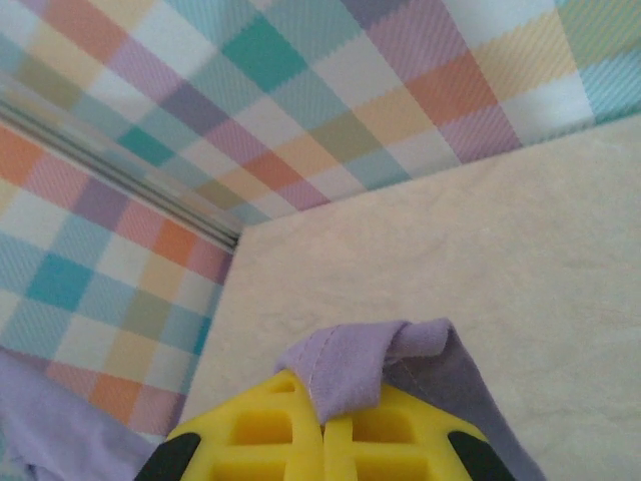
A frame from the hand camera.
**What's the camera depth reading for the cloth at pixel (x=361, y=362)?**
The cloth at pixel (x=361, y=362) sits about 7.5 cm away.

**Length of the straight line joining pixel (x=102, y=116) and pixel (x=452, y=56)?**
About 58.0 cm.

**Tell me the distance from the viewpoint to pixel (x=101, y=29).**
Close to 52.1 cm.

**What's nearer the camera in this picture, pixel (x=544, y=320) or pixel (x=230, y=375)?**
pixel (x=544, y=320)

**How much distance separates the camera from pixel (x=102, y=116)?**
68.5 cm or so.

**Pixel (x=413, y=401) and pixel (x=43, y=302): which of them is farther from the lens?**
Pixel (x=43, y=302), I'd say.

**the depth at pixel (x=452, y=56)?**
Maybe 45.8 cm.

